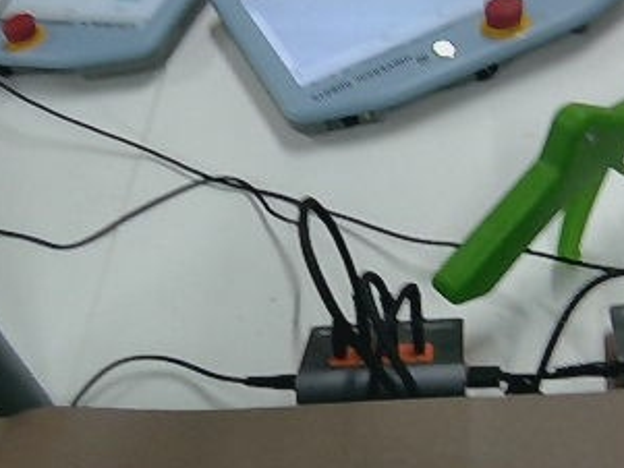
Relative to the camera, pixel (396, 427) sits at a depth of 0.387 m.
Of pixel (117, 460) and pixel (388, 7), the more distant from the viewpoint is pixel (388, 7).
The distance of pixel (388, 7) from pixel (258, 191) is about 0.171 m.
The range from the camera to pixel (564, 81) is 0.604 m.
